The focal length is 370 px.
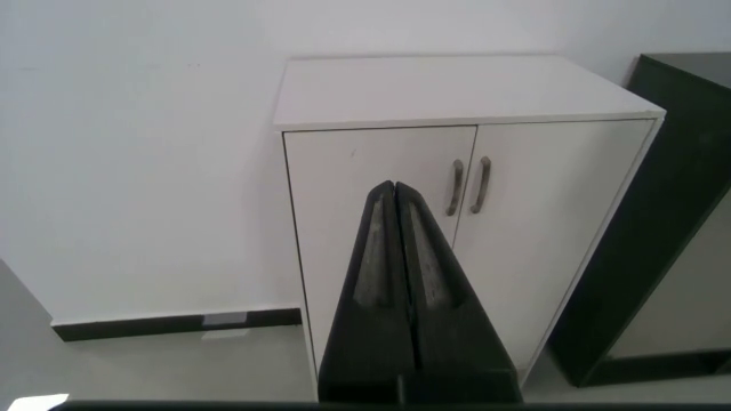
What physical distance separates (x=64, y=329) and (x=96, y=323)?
8.8 centimetres

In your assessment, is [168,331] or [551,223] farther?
[168,331]

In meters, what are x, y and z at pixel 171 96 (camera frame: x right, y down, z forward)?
(-0.361, -0.212, 0.686)

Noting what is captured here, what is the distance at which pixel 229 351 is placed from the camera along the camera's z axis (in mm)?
1040

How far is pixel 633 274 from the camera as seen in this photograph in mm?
762

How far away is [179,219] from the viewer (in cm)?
85.3

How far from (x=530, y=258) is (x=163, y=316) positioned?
96.7 cm

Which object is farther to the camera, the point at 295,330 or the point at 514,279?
the point at 295,330

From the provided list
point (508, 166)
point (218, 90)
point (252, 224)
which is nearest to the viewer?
point (508, 166)

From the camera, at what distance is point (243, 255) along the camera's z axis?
0.942 metres

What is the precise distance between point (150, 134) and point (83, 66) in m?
0.148

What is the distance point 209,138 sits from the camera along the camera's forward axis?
745 mm

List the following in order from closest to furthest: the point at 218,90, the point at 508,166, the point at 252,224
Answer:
the point at 508,166 < the point at 218,90 < the point at 252,224

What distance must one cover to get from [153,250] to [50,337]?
1.627 ft

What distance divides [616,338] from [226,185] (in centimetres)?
93.7

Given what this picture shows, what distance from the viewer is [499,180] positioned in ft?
1.831

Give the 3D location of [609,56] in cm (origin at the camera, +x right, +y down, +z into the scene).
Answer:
(48.8, -30.8, 73.6)

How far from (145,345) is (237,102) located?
0.775 metres

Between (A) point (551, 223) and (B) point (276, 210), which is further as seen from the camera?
(B) point (276, 210)

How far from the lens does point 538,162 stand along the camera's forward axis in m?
0.545

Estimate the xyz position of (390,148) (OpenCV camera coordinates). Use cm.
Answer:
(3.4, -8.4, 50.8)

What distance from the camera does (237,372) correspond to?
3.260 feet

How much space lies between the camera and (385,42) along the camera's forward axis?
67.6 cm
